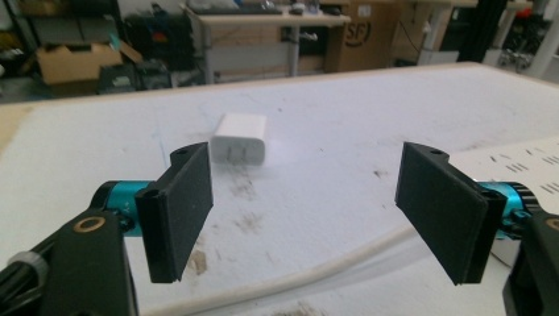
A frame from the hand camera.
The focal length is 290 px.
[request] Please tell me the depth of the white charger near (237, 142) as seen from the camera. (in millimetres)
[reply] 245 millimetres
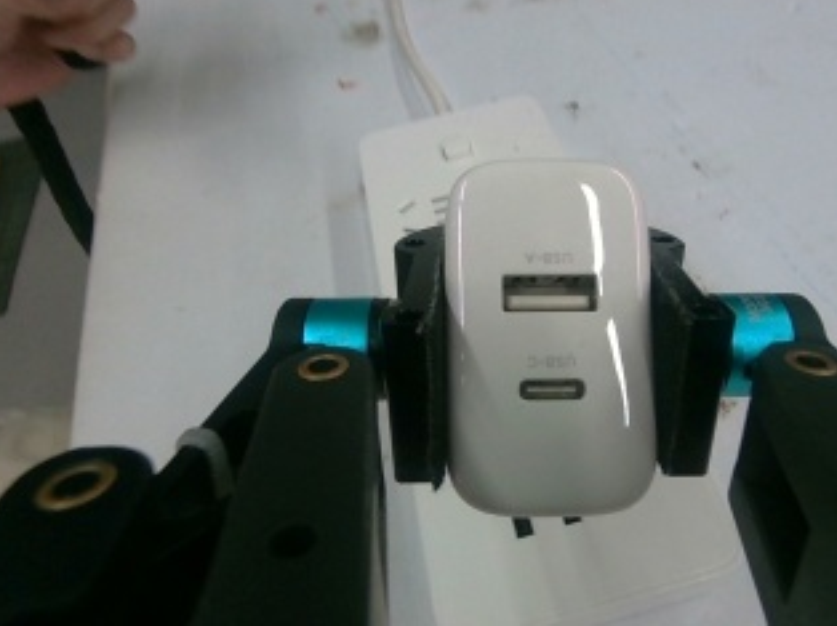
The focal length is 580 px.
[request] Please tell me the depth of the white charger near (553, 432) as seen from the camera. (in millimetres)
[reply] 94 millimetres
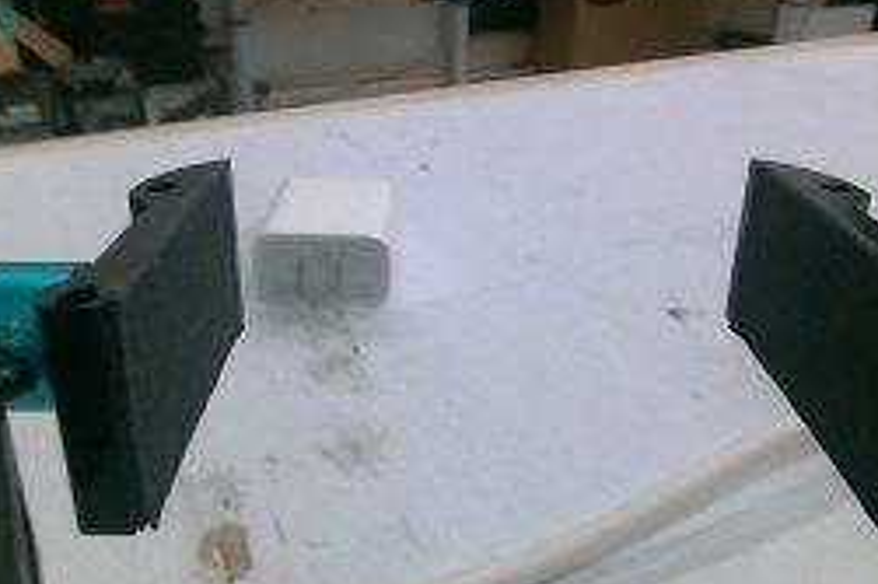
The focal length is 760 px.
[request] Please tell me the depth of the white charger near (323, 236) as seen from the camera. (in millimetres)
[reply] 260 millimetres
